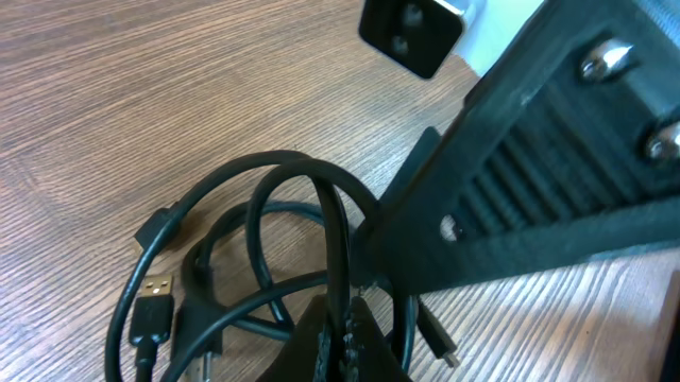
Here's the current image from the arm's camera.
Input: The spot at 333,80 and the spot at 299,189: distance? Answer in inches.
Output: 3.9in.
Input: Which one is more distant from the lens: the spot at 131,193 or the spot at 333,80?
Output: The spot at 333,80.
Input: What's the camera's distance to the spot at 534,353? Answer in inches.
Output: 11.0in.
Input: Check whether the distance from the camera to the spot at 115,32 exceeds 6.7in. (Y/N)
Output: Y.
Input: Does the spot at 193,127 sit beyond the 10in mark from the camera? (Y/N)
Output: N.
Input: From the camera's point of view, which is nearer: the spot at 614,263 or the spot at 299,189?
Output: The spot at 299,189.
